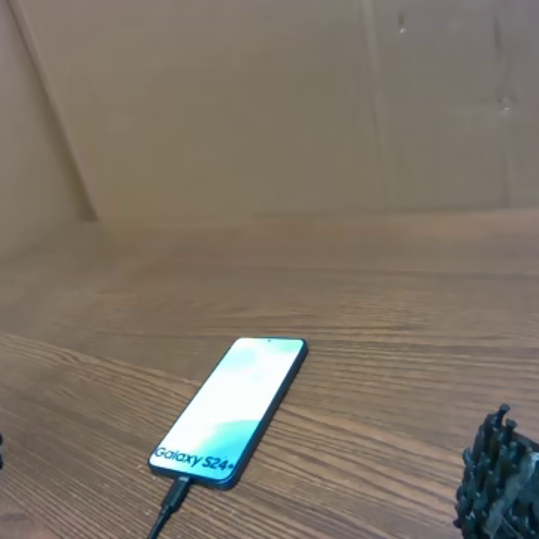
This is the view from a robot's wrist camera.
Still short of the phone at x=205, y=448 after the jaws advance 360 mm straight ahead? no
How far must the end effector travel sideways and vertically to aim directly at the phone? 24 mm to the left, then 195 mm down
